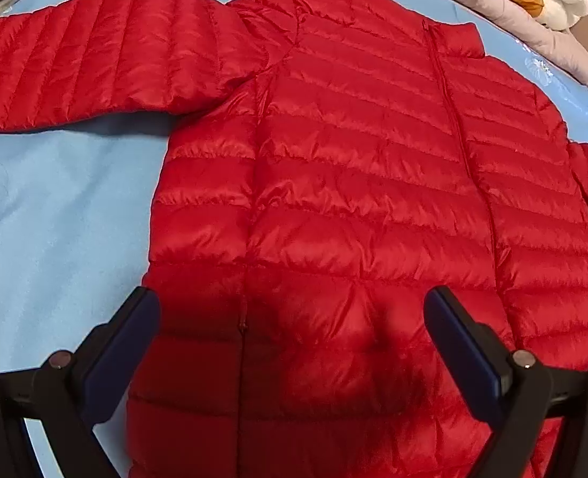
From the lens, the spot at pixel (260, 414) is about 5.0 inches away.
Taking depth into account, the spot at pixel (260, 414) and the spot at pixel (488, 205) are 8.0 inches apart.
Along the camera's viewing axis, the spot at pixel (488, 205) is 8.3 inches out.
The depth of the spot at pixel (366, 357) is 5.7 inches.
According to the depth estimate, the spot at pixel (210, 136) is 7.3 inches from the camera.
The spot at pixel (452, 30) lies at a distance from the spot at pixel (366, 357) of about 15.2 inches.
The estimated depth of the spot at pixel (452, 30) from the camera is 12.1 inches.
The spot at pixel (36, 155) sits 6.4 inches from the camera.
